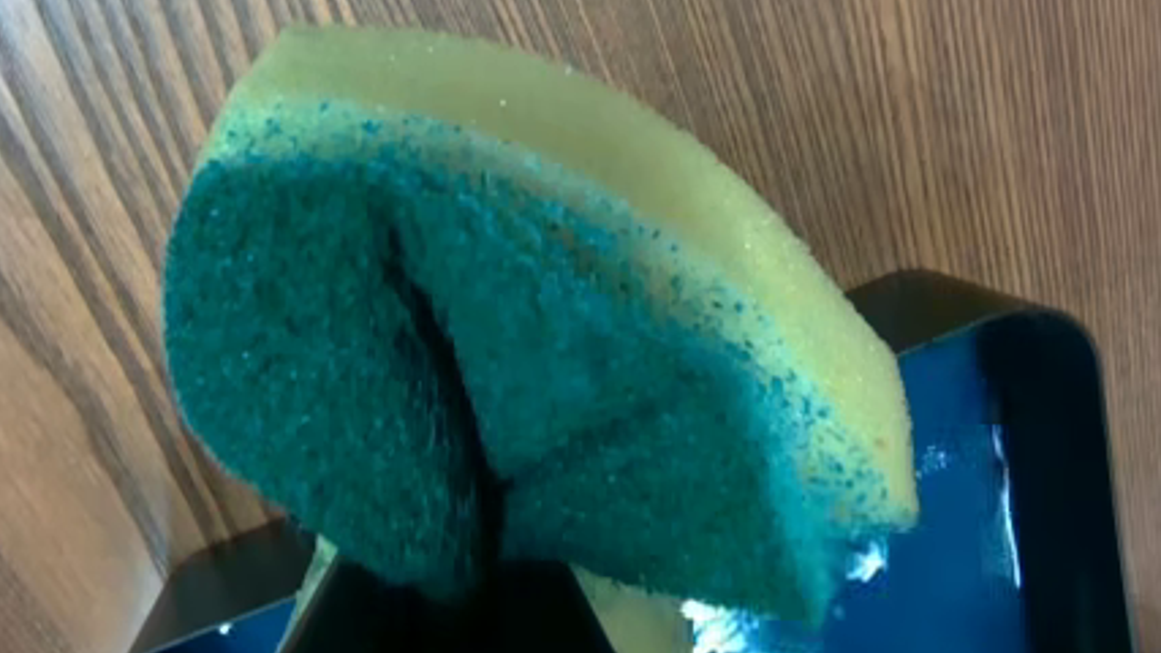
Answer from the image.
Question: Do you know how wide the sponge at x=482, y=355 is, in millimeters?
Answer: roughly 46 millimeters

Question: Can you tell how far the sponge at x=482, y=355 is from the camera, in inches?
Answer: roughly 2.9 inches

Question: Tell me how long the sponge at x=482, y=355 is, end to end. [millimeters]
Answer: roughly 67 millimeters

